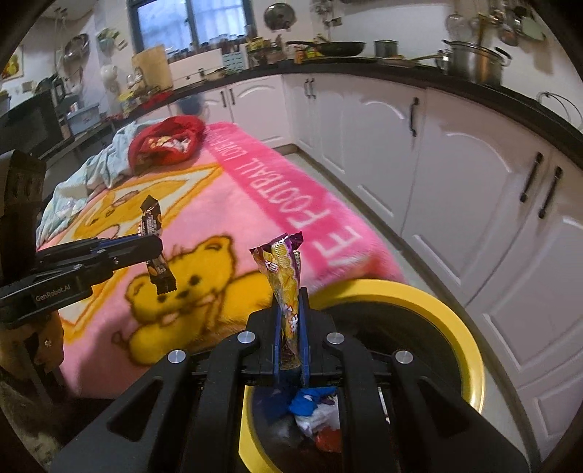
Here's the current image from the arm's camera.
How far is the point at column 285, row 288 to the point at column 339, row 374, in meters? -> 0.049 m.
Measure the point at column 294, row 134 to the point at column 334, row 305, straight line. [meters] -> 1.596 m.
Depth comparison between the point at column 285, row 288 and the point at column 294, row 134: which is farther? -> The point at column 294, row 134.
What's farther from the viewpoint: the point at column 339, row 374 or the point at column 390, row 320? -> The point at column 390, row 320.
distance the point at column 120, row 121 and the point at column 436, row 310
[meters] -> 1.825 m.
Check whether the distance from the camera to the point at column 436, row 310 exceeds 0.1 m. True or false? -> True.
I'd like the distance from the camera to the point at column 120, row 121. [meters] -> 1.050 m.
